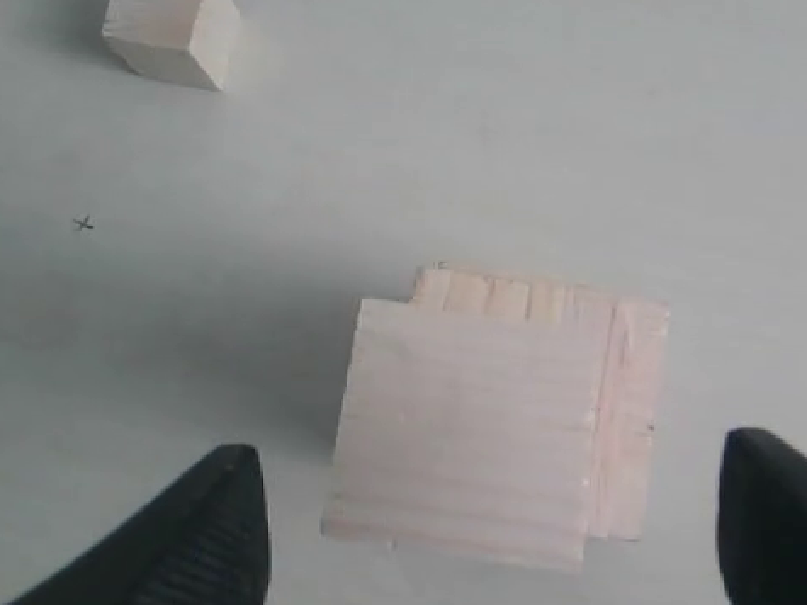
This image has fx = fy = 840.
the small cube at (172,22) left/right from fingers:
Left 12.5 cm.
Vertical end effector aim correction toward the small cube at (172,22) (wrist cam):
Up.
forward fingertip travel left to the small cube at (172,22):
26.4 cm.
